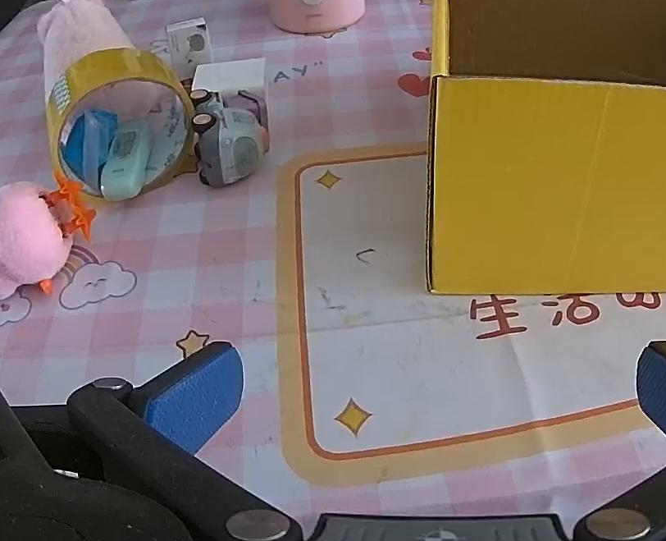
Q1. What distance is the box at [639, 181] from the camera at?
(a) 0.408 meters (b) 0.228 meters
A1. b

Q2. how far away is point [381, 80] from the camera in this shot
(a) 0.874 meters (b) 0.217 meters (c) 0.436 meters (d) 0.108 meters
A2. c

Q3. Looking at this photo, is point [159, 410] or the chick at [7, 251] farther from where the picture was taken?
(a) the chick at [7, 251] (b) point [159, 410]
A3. a

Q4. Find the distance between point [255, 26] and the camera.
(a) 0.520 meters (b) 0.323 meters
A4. a

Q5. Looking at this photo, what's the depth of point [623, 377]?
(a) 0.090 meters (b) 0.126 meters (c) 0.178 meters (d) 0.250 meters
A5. d

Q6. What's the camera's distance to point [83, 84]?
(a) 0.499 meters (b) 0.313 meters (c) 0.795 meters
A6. b

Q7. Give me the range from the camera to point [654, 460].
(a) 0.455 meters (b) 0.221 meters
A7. b

